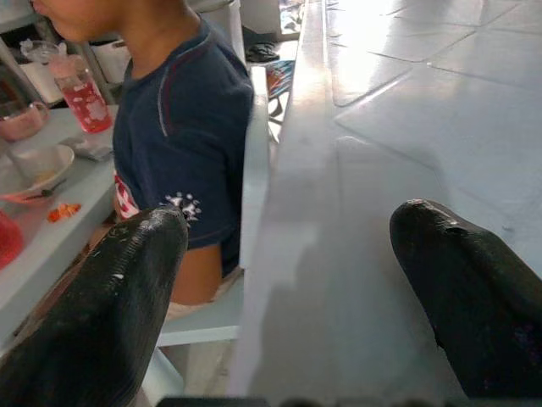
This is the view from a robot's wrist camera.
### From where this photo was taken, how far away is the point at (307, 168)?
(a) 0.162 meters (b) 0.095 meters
(a) 0.162 meters

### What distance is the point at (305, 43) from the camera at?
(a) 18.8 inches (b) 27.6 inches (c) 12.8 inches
(c) 12.8 inches

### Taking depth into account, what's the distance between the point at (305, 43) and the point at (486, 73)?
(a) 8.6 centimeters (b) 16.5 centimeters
(b) 16.5 centimeters

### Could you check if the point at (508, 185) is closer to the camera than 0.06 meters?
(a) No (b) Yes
(a) No

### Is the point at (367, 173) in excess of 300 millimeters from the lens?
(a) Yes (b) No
(b) No

